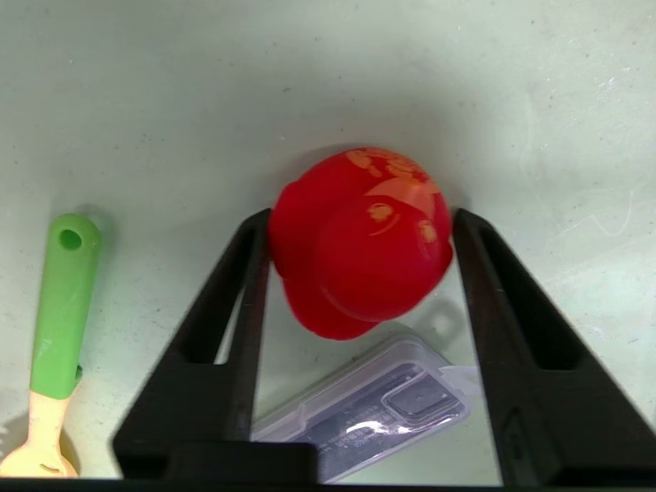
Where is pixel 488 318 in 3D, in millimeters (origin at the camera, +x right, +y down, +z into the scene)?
(36, 16, 99)

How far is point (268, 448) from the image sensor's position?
0.066m

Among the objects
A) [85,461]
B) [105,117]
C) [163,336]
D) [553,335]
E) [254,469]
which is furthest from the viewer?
[85,461]

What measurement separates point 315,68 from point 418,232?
4.5cm

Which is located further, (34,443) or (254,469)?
(34,443)

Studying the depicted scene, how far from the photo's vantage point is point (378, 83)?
104 mm

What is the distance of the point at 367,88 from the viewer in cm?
10.5

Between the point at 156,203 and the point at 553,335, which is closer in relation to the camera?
the point at 553,335

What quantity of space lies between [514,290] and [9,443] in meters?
0.226

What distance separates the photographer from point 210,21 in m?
0.099

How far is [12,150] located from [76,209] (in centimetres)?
2.2

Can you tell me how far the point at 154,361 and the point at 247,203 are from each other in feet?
0.254

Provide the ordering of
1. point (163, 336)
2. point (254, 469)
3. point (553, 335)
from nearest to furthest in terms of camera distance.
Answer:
point (254, 469) < point (553, 335) < point (163, 336)

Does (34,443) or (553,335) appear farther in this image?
(34,443)

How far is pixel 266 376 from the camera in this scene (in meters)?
0.160

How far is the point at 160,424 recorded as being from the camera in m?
0.071

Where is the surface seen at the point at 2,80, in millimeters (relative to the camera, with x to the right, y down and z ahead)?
(-82, -42, 110)

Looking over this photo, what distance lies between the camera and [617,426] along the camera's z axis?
0.070 meters

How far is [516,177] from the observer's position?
0.372 ft

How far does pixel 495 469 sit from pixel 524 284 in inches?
4.68

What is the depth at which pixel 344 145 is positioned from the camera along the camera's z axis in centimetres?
11.2

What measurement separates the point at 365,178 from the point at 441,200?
0.066ft

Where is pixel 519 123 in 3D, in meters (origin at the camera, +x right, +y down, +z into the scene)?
(0.046, -0.029, 0.106)
